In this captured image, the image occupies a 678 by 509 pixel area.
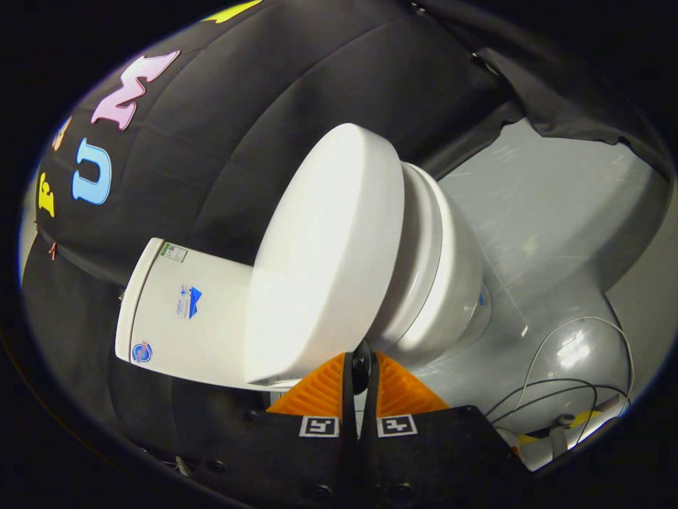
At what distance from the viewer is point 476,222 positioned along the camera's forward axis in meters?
0.617

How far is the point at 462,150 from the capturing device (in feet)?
2.374

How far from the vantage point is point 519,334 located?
375 mm

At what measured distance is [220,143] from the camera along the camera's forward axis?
587mm

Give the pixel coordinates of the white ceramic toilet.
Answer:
(338,261)

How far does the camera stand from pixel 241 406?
3.393ft

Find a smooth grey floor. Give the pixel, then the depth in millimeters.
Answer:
(551,212), 395 millimeters

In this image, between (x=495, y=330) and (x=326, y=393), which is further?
(x=495, y=330)

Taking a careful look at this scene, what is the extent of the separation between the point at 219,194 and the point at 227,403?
1.368m

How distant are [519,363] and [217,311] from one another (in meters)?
0.727

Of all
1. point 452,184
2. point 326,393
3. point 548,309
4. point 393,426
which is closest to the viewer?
point 393,426

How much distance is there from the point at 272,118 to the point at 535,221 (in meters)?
0.848

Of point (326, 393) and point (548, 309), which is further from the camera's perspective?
point (548, 309)

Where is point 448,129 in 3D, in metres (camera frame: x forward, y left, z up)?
(0.659, -0.401, 0.553)

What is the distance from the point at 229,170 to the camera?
0.672 m

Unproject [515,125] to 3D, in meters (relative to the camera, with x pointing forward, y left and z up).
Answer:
(0.550, -0.695, 0.617)

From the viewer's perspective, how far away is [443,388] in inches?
18.19

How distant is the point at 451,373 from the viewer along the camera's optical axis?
47.2 cm

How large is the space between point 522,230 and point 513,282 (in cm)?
17.5
